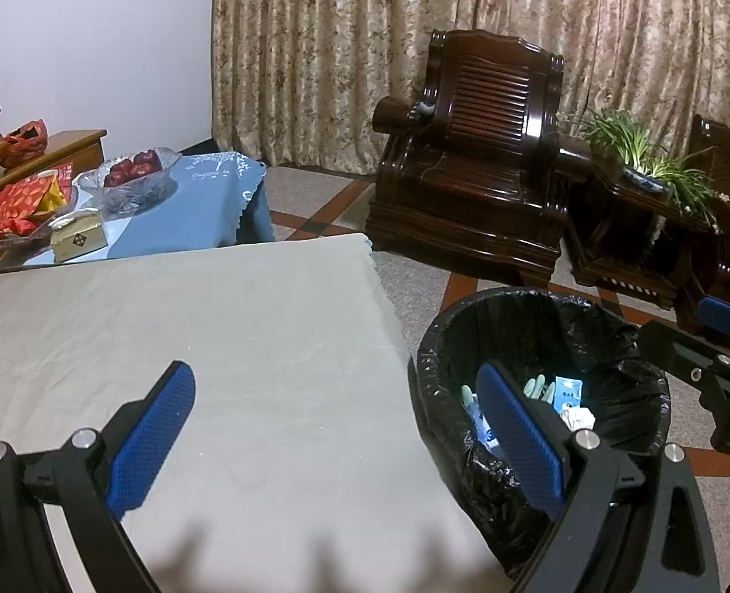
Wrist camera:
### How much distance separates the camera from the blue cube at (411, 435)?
Blue cube not found

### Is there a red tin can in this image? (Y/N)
N

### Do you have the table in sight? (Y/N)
Y

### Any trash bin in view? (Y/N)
Y

